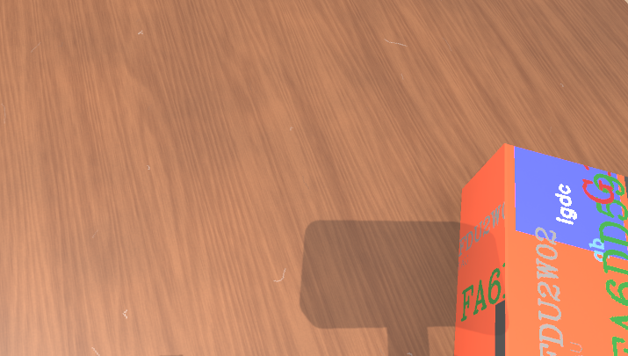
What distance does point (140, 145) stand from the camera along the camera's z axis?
234 mm

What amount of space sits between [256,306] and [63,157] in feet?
0.368

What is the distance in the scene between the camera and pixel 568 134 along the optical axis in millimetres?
288

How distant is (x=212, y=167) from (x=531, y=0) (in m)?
0.256

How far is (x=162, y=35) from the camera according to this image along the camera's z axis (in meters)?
0.270

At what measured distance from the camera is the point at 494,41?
0.317 m

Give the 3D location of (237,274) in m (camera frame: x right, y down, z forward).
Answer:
(-0.033, 0.042, 0.211)

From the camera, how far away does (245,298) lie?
0.677ft

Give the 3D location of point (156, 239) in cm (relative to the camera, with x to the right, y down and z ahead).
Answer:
(-6.9, 2.7, 21.2)

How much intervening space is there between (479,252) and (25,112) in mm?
219

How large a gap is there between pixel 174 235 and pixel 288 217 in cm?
5.2

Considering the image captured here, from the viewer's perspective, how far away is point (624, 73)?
32.4 centimetres

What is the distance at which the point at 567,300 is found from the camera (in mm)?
184

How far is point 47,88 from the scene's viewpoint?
24.0cm

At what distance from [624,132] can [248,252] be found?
9.23 inches

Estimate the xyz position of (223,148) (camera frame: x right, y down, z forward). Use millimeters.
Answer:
(-45, -14, 241)

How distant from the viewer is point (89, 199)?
21.5cm
